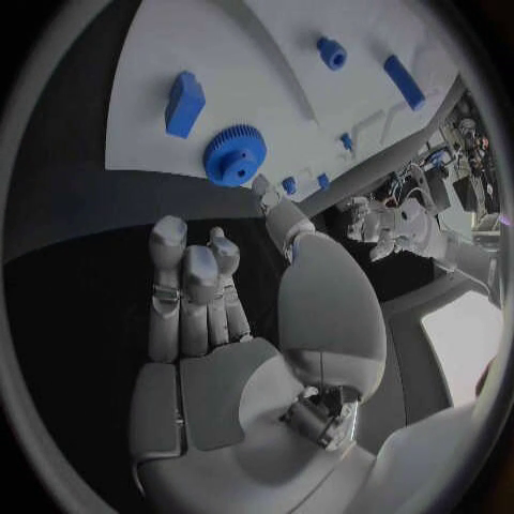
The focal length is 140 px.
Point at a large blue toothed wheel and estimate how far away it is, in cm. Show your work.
Location: (235, 155)
Opposite edges: (215, 183), (252, 127)
Apparent size = √((252 - 215)² + (183 - 127)²) = 67 px
Physical size ≈ 6.1 cm
Distance from the camera = focal length × physical size / apparent size = 140 × 6.1 / 67 = 12.7 cm
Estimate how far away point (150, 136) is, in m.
0.08
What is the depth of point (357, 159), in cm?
22.8
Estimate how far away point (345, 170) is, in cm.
28.0
